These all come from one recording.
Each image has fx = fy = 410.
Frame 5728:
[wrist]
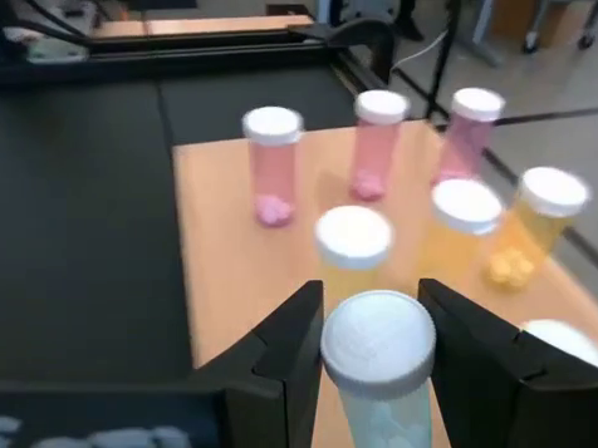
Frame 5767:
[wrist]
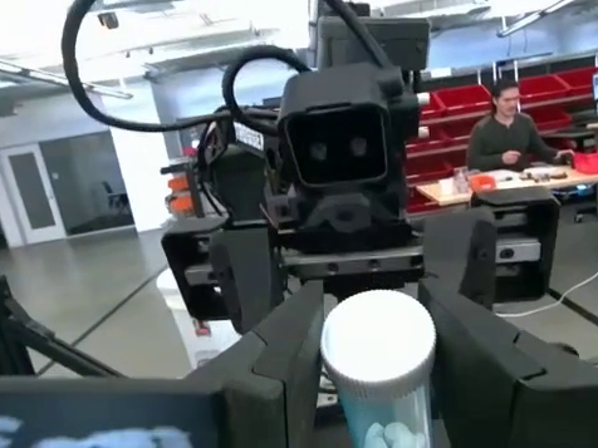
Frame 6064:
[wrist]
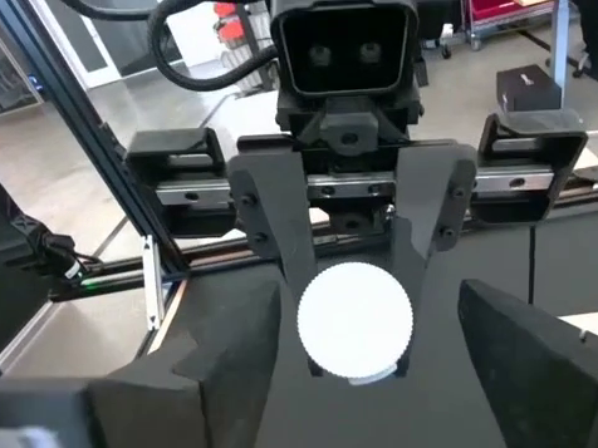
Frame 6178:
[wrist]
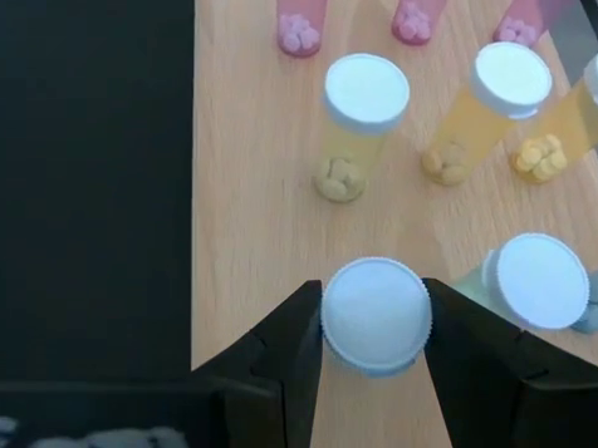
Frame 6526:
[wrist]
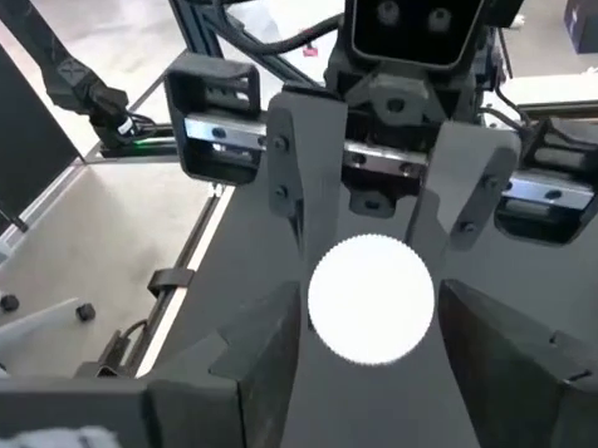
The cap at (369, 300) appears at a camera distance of 8.3 centimetres.
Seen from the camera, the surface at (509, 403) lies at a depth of 6.9 centimetres.
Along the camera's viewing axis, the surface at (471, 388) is 8.3 centimetres out.
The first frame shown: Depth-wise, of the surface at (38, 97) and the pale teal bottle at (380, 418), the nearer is the pale teal bottle at (380, 418).
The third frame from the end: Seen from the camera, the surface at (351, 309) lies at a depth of 9.7 centimetres.
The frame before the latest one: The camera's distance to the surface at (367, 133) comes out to 12.5 centimetres.
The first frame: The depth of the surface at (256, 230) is 23.0 centimetres.
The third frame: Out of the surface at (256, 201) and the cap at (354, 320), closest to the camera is the cap at (354, 320).
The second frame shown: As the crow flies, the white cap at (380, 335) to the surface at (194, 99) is 592.8 centimetres.
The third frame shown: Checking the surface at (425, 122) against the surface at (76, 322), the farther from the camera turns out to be the surface at (425, 122).
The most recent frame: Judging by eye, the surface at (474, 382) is 8.2 centimetres from the camera.
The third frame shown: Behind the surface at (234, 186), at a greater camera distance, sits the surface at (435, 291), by 37.2 centimetres.
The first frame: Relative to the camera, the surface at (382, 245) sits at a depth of 14.1 centimetres.
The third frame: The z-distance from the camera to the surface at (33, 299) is 232.1 centimetres.
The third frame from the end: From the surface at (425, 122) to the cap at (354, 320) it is 307.2 centimetres.
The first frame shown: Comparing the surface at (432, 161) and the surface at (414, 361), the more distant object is the surface at (432, 161).
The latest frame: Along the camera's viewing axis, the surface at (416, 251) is 12.5 centimetres out.
